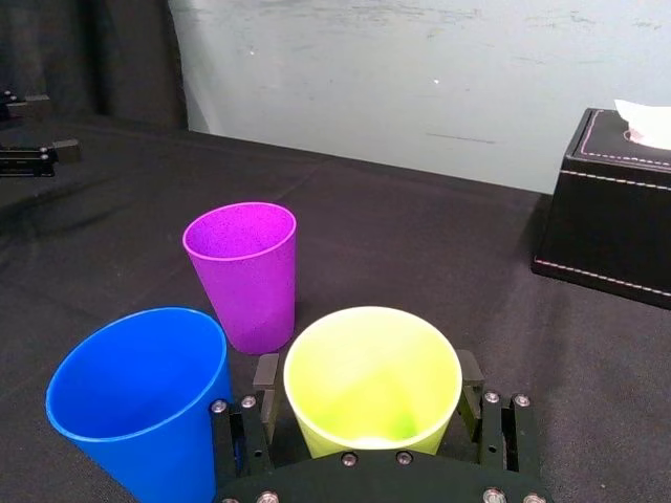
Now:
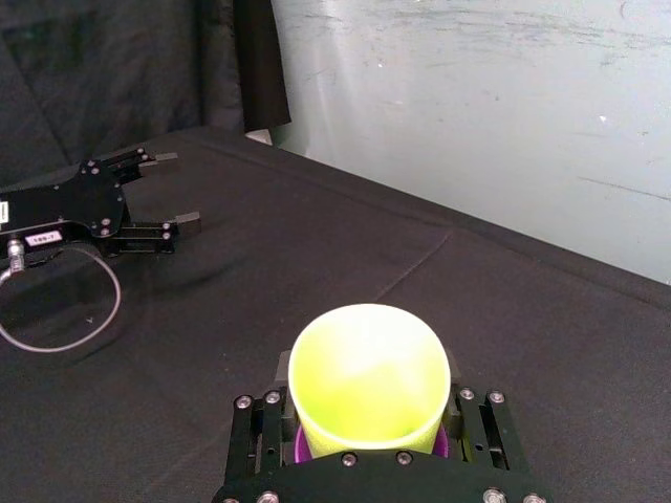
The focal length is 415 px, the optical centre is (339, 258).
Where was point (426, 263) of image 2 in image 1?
[297, 188]
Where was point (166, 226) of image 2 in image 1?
[43, 150]
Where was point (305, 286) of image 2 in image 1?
[190, 214]
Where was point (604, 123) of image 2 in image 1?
[438, 85]
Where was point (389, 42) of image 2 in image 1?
[257, 30]
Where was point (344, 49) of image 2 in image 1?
[217, 40]
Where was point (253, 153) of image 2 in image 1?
[134, 130]
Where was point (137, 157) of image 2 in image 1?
[5, 98]
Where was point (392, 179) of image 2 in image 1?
hidden
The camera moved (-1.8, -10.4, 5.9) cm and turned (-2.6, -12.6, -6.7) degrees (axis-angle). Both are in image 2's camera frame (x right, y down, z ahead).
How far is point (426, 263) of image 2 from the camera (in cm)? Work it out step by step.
In image 1: (297, 188)
Lens distortion: small
Corrected for the turn = (297, 188) rotated by (2.6, 12.6, 6.7) degrees = (398, 169)
Parallax in y = 169 − 263 = -94 px
Pixels from centre = 169 − 258 = -89 px
Depth = (focal length × move down − pixels from centre × move ahead) ÷ parallax = (415 × (-10.4) − (-89) × 5.9) ÷ (-94) = (-4316 − (-525.1)) ÷ (-94) = -3790.9 ÷ (-94) = 40.3 cm
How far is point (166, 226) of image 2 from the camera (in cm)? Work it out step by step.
In image 1: (43, 150)
Lens distortion: small
Corrected for the turn = (43, 150) rotated by (2.6, 12.6, 6.7) degrees = (174, 118)
Parallax in y = 118 − 226 = -108 px
Pixels from centre = 118 − 258 = -140 px
Depth = (focal length × move down − pixels from centre × move ahead) ÷ parallax = (415 × (-10.4) − (-140) × 5.9) ÷ (-108) = (-4316 − (-826)) ÷ (-108) = -3490 ÷ (-108) = 32.3 cm
